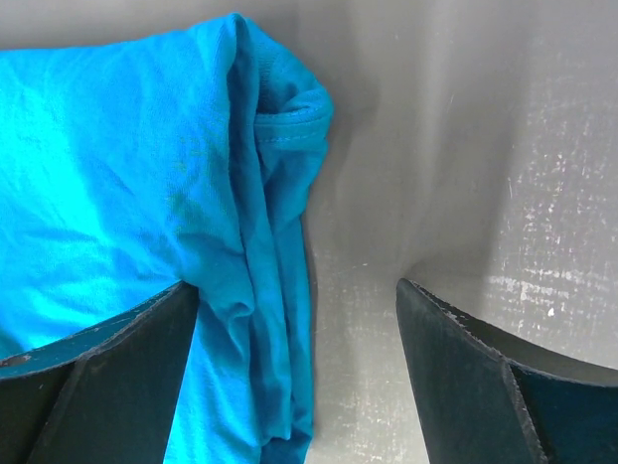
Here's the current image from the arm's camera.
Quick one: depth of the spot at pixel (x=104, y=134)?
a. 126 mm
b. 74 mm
a
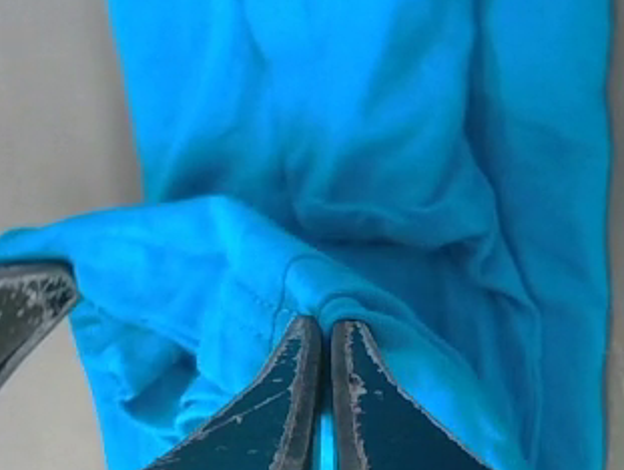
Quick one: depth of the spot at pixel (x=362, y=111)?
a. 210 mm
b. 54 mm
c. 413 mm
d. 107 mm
a
